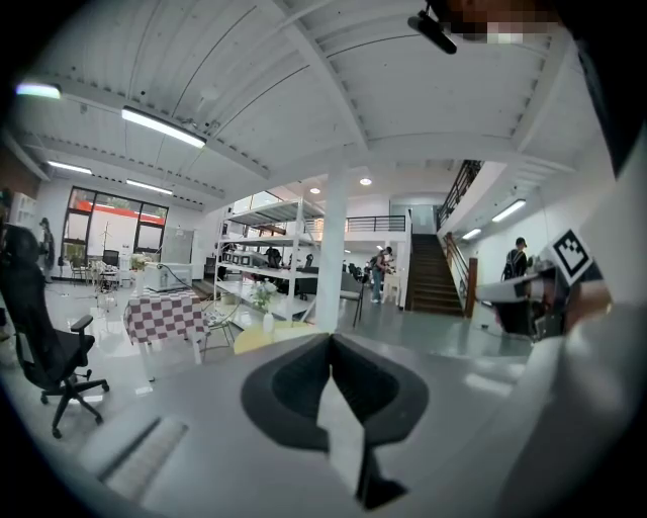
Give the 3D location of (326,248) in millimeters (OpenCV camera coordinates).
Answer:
(-3, -129, 1898)

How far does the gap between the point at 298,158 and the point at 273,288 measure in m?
2.35

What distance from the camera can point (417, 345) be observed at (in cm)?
159.2

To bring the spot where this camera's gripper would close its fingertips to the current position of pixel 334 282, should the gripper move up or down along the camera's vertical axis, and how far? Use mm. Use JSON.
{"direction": "down", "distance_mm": 249}

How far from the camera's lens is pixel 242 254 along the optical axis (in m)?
2.24

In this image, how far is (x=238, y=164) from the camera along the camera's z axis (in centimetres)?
208.9

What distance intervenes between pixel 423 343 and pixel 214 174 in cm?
483.0

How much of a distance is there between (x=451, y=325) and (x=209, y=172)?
18.534 ft

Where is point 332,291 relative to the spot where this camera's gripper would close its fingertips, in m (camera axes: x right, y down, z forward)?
(0.065, 0.362, 1.758)

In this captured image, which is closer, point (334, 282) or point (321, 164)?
point (334, 282)

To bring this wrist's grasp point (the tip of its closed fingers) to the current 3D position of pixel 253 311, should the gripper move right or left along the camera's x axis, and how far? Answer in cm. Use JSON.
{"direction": "left", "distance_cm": 141.2}

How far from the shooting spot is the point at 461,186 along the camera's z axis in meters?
3.15

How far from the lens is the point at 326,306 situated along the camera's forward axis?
1.84 m

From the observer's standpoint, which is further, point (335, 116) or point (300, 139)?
point (300, 139)

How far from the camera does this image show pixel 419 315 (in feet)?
9.07

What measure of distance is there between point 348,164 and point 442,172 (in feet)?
20.69

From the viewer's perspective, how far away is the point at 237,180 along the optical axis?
298.4cm

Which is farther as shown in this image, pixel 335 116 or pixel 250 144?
pixel 250 144

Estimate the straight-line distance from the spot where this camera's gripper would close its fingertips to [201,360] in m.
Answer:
2.08

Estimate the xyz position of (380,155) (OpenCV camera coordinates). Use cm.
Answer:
(69.9, -133.1, 168.0)

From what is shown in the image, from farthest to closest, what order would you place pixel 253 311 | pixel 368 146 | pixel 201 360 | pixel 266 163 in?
pixel 253 311, pixel 266 163, pixel 368 146, pixel 201 360

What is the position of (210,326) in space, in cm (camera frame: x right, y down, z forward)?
(-108.8, 63.9, 116.5)

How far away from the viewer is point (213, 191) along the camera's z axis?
3310 mm

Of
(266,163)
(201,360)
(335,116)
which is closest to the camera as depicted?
(201,360)

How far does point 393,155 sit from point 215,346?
10.937 ft

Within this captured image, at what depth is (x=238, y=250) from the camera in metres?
2.35

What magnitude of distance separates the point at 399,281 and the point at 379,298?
67.9cm
